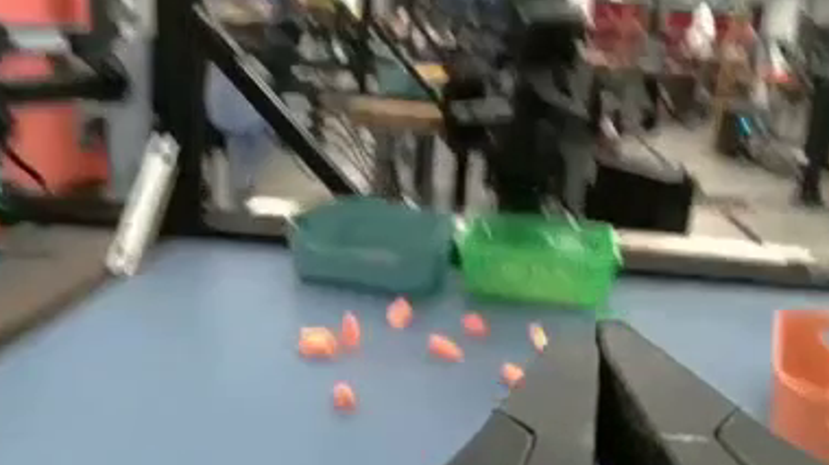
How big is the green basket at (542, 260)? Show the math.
Physical span ≈ 14.4 cm
Edge pixels: (462, 252), (618, 267)
Apparent span = √((618 − 462)² + (267 − 252)²) = 157 px
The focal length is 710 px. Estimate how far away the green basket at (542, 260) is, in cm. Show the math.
Depth = focal length × physical span ÷ apparent span = 710 × 14.4 ÷ 157 = 65.1 cm
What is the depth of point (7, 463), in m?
0.373
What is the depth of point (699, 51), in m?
4.910
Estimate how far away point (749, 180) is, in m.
5.043
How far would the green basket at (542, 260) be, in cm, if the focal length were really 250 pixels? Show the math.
Depth = focal length × physical span ÷ apparent span = 250 × 14.4 ÷ 157 = 22.9 cm
